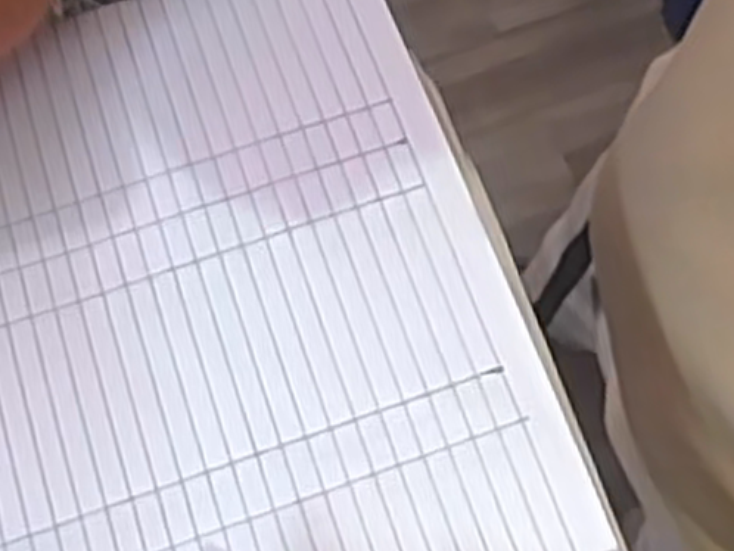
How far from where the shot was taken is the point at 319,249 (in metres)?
0.28

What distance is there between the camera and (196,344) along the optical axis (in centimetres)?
27.3

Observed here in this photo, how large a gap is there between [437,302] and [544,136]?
1.19 metres

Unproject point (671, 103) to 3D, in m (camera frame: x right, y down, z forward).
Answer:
(0.093, -0.053, 0.342)

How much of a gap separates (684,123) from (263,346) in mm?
144

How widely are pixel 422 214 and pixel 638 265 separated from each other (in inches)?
4.24

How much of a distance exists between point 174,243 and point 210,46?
0.06 m

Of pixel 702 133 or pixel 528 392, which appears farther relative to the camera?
pixel 702 133

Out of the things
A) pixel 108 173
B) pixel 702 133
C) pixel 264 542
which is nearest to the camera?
pixel 264 542

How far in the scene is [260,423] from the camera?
0.874 feet

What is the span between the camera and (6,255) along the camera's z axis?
27.9 cm

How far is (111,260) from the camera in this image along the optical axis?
0.28 meters

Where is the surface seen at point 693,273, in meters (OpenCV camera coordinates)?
(0.093, -0.001, 0.323)

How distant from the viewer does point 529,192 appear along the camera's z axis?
140.9cm

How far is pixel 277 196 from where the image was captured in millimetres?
283

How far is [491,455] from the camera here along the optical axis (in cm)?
26.6

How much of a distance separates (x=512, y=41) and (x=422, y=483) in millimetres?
1280

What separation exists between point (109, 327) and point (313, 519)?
0.224 feet

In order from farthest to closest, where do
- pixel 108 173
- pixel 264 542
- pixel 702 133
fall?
1. pixel 702 133
2. pixel 108 173
3. pixel 264 542

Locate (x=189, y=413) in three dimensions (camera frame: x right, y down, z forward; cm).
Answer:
(-4.3, 3.3, 26.8)

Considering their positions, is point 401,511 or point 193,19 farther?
point 193,19

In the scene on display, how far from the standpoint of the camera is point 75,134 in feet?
0.95
